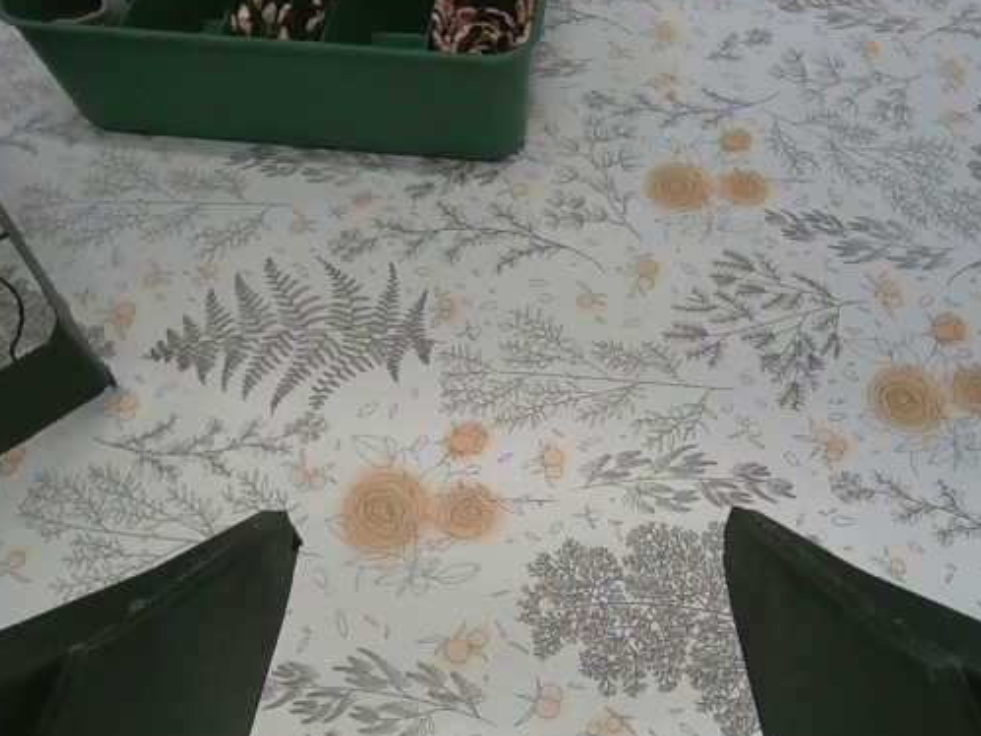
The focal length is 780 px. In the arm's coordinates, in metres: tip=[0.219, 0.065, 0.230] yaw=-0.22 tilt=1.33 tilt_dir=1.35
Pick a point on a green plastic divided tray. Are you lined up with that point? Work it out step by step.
Green plastic divided tray: pixel (162, 73)
Where the gripper would land if lowered vertically: (518, 686)
Offset right in the picture: about -0.200 m
Offset up in the picture: about 0.323 m
Picture right, in the arm's axes = (cos(yaw), sin(yaw)) = (cos(-0.22), sin(-0.22)) = (0.976, -0.218)
Picture up, in the arm's axes = (-sin(yaw), cos(yaw)) = (0.218, 0.976)
Move = offset right * picture right + offset up * picture up = -0.200 * (0.976, -0.218) + 0.323 * (0.218, 0.976) = (-0.125, 0.359) m
New position = tip + move = (0.219, 0.065) + (-0.125, 0.359) = (0.094, 0.424) m
Length of the move = sqrt((-0.125)^2 + 0.359^2) = 0.380 m
Lined up (within 0.02 m)? 0.380 >= 0.02, so no
